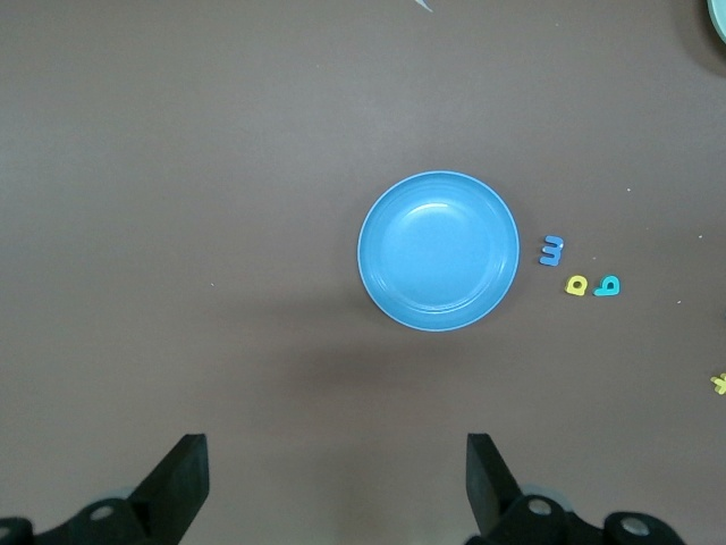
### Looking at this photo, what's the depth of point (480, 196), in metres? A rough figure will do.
Approx. 0.53 m.

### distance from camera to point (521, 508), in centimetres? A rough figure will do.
Approx. 10 cm.

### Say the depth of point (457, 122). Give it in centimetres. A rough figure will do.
Approx. 53 cm.

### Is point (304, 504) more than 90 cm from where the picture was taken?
No.

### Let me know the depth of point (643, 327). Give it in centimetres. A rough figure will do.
Approx. 57 cm.

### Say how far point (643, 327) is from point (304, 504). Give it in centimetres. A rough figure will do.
Approx. 53 cm.

